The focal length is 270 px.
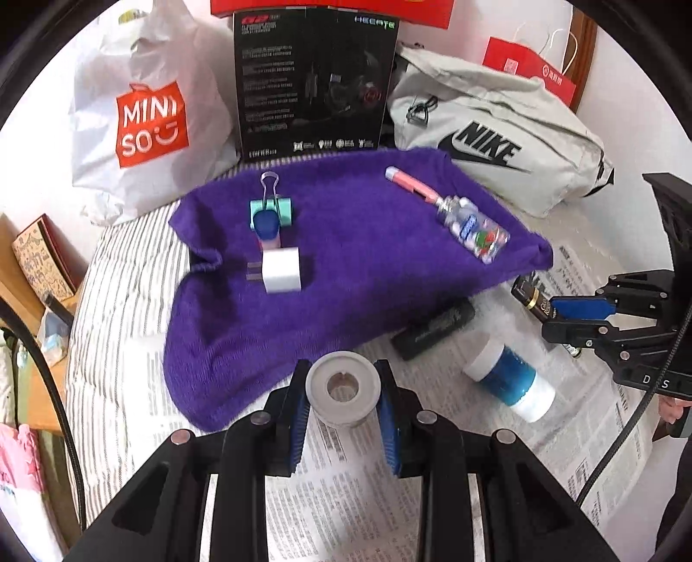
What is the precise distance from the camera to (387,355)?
0.635 ft

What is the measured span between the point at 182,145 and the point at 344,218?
7.97 inches

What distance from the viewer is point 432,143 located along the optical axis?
334 millimetres

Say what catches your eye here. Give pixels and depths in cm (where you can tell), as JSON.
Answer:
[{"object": "pink utility knife", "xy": [409, 184], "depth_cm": 30.2}, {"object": "white cube charger", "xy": [281, 269], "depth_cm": 19.3}, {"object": "watermelon label", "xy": [471, 227], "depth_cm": 24.1}, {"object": "teal binder clip", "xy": [271, 204]}]

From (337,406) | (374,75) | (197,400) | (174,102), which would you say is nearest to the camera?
(337,406)

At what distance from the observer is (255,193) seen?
26.8 cm

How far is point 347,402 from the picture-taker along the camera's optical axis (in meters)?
0.093

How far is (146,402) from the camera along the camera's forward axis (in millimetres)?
151

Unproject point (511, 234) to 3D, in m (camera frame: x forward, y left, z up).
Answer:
(0.254, -0.196, 0.076)

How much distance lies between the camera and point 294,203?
277 millimetres

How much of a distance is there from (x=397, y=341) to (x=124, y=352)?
23.2 cm

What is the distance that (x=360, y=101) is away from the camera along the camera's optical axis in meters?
0.298

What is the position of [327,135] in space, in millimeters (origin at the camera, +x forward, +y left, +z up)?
(334, 21, 242)

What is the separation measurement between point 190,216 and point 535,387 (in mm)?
322

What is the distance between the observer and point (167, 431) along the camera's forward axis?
5.64 inches

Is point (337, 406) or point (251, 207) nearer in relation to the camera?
point (337, 406)

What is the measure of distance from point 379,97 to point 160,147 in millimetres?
297

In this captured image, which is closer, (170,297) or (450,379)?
(450,379)
